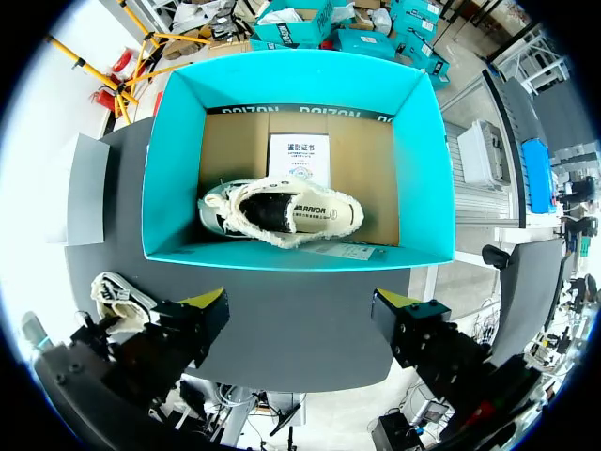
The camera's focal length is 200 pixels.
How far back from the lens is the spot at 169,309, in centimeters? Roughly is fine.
7cm
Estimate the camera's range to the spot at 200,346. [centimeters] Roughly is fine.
7cm
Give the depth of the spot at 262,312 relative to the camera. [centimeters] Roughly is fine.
35cm
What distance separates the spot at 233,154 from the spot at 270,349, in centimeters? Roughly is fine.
40cm
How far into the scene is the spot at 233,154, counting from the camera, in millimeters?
343mm
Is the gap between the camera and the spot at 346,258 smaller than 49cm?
yes
